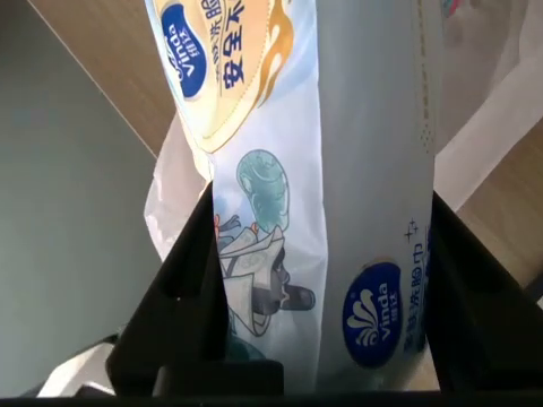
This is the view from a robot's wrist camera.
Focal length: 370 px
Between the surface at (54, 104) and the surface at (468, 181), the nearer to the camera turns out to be the surface at (468, 181).
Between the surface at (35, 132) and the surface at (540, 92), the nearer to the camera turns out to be the surface at (540, 92).
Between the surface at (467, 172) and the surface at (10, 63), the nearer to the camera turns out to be the surface at (467, 172).
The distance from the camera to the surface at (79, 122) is 101.5 cm.
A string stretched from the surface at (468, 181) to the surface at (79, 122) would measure 102.3 cm.
